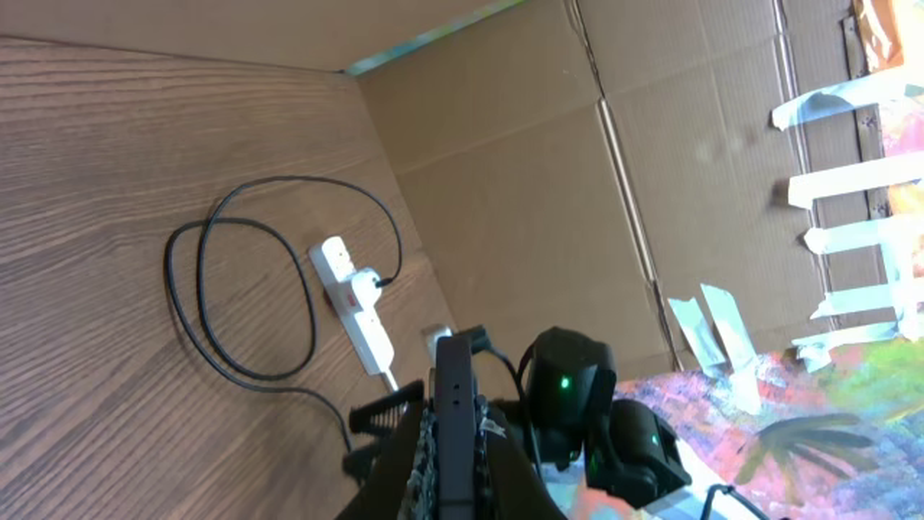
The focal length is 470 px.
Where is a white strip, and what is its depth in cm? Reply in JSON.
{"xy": [354, 295], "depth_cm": 62.7}
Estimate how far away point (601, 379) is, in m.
0.390
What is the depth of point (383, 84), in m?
0.946
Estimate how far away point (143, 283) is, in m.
0.401
